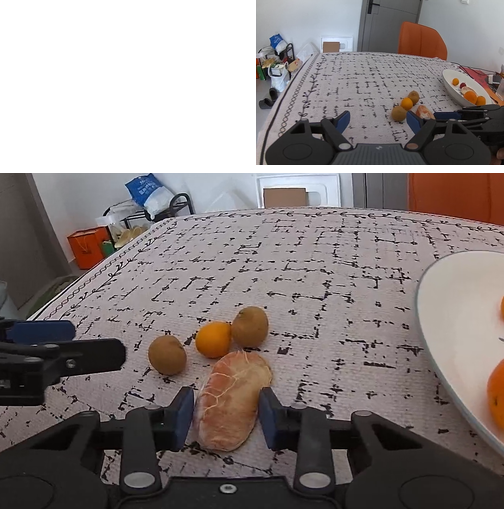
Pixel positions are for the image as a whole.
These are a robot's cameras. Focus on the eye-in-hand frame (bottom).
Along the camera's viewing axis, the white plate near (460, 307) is seventeen centimetres out.
